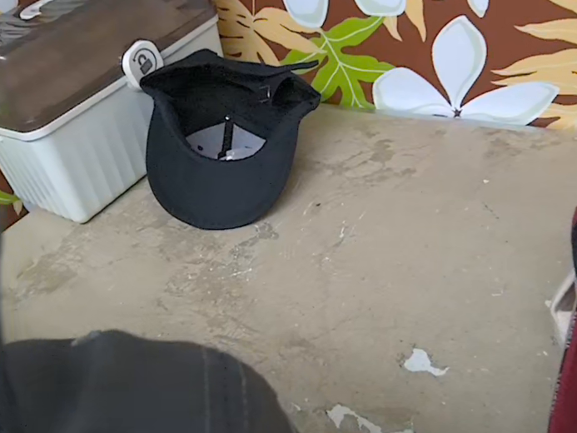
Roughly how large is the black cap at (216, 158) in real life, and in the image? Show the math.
True span ≈ 21.1 cm
Edges: (203, 228), (236, 61)
Span in pixels = √((236 - 203)² + (228 - 61)²) = 170 px
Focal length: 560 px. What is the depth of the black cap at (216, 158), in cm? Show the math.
Distance from the camera = focal length × true span / span in pixels = 560 × 21.1 / 170 = 69.5 cm
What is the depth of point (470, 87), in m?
0.68
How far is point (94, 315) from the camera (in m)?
0.57
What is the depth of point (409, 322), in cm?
45.7
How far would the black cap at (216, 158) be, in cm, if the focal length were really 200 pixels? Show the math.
Distance from the camera = focal length × true span / span in pixels = 200 × 21.1 / 170 = 24.8 cm
